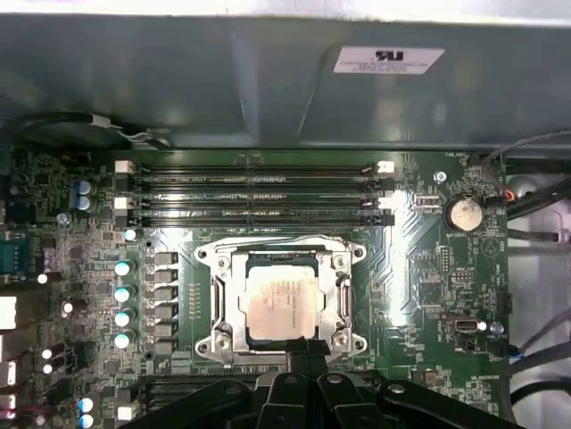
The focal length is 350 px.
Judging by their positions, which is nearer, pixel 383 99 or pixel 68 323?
pixel 383 99

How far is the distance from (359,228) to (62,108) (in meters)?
0.168

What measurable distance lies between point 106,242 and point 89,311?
4.2 cm

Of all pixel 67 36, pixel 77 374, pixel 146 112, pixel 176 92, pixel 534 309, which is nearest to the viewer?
pixel 67 36

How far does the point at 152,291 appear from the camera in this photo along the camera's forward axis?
0.211m

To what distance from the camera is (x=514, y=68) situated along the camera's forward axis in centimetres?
11.3

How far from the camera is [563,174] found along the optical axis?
24.2 cm

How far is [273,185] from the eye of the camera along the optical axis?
216mm

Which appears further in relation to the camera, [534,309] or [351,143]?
[534,309]

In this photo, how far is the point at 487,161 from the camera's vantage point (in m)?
0.213

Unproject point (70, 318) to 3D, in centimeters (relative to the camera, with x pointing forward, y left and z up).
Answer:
(20.9, 12.8, -6.0)

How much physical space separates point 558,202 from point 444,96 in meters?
0.171

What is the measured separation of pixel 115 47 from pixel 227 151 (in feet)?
0.365

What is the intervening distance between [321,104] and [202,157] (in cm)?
9.5

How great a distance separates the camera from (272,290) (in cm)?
20.7

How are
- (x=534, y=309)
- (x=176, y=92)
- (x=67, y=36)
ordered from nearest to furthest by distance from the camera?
(x=67, y=36) < (x=176, y=92) < (x=534, y=309)

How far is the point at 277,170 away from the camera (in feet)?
0.708

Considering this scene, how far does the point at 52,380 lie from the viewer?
20.6 cm

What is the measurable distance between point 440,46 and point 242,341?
6.93 inches

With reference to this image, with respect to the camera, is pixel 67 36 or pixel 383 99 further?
pixel 383 99

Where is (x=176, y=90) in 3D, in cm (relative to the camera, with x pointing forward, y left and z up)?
(13.9, 4.3, 5.1)

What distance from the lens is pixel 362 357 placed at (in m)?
0.217

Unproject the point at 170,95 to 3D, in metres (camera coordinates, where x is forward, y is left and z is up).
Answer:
(0.143, 0.047, 0.050)
